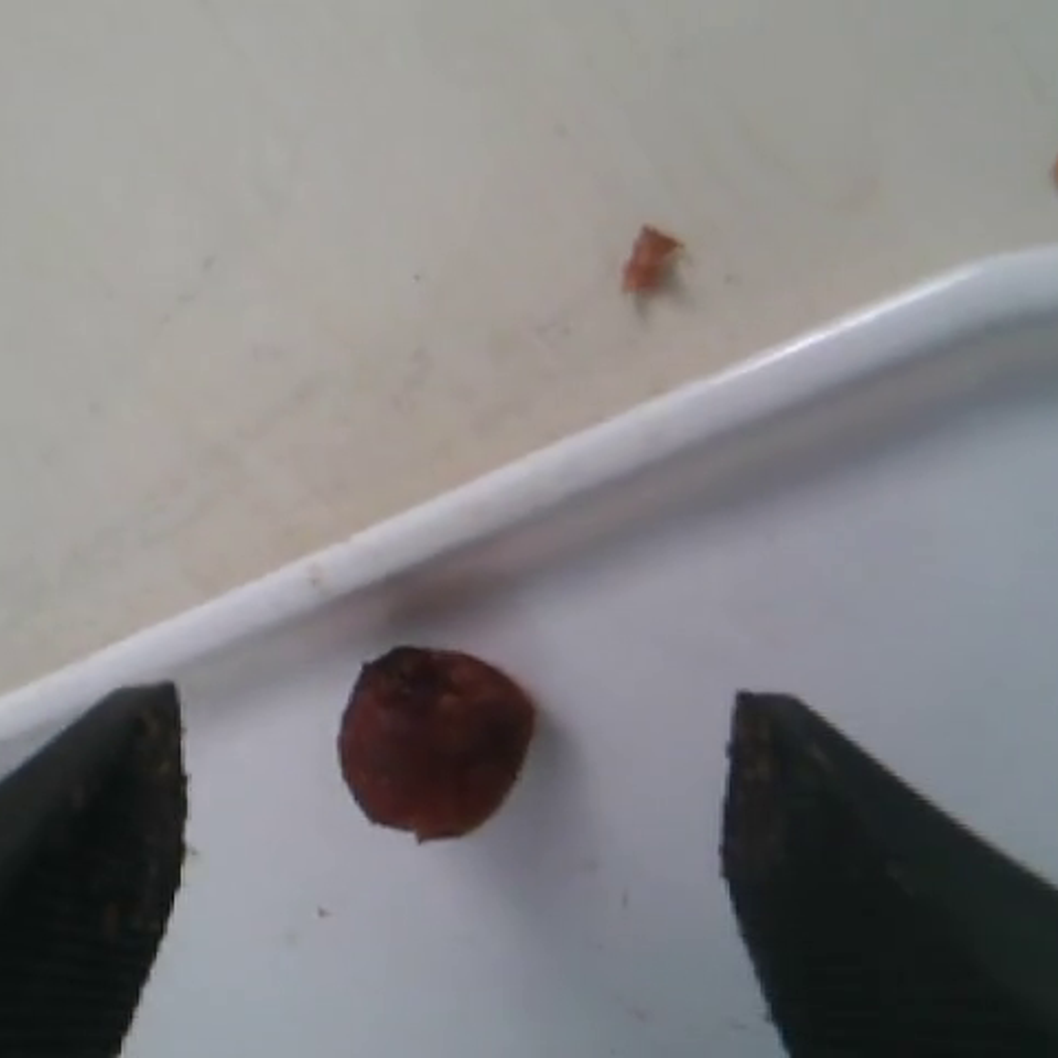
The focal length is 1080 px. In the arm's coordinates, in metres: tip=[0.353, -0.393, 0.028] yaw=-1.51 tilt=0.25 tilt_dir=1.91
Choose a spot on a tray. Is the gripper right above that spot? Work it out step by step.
Tray: pixel (893, 523)
Going straight down, the gripper lands at: (524, 607)
Error right in the image ≈ 0.045 m
Error up in the image ≈ 0.018 m
Image right, in the arm's axes = (cos(yaw), sin(yaw)) = (cos(-1.51), sin(-1.51)) = (0.061, -0.998)
Image up, in the arm's axes = (-sin(yaw), cos(yaw)) = (0.998, 0.061)
Move = error right * image right + error up * image up = 0.045 * (0.061, -0.998) + 0.018 * (0.998, 0.061) = (0.021, -0.044) m
Target = tip + move = (0.353, -0.393) + (0.021, -0.044) = (0.374, -0.437) m
Length of the move = sqrt(0.021^2 + (-0.044)^2) = 0.049 m
Lined up (within 0.02 m)? 0.049 >= 0.02, so no
